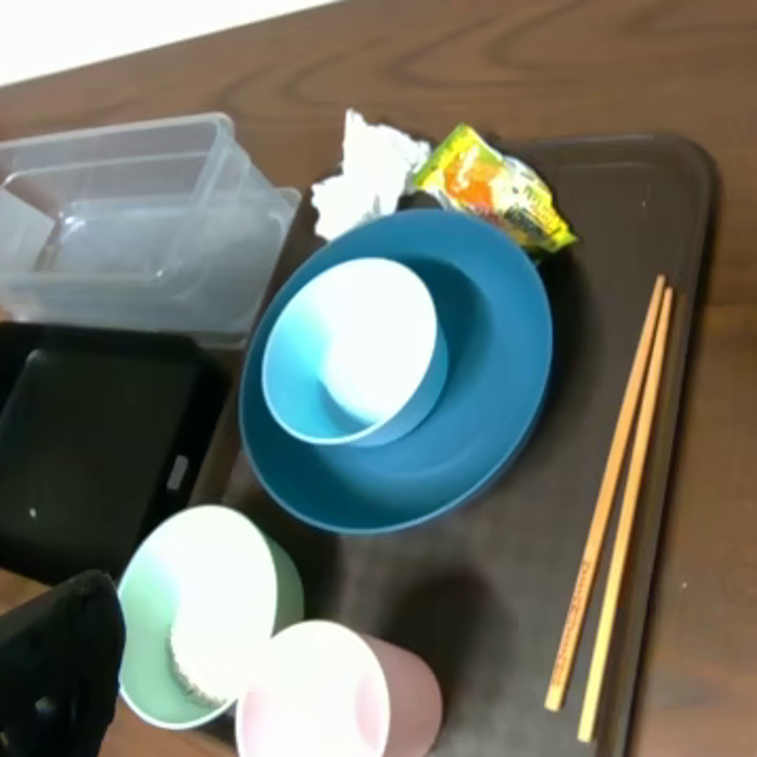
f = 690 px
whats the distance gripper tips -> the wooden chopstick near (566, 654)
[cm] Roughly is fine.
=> 27 centimetres
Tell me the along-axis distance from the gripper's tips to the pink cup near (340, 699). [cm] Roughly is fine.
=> 14 centimetres
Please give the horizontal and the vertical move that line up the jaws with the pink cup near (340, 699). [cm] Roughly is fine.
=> left by 5 centimetres, then down by 18 centimetres
